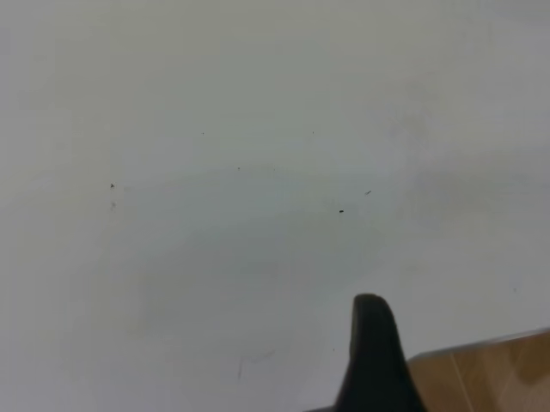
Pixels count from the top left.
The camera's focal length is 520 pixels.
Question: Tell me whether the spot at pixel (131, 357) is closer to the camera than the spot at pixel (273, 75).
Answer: Yes

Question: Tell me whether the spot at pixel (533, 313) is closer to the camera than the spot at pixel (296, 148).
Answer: Yes

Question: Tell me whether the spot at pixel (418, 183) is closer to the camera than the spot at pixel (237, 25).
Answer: Yes

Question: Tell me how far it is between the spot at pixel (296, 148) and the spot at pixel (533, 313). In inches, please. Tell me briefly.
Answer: approx 9.7 inches

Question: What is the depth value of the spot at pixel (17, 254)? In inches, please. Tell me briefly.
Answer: About 18.1 inches.

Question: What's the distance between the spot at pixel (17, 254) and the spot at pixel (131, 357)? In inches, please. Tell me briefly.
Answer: Best guess: 5.6 inches.

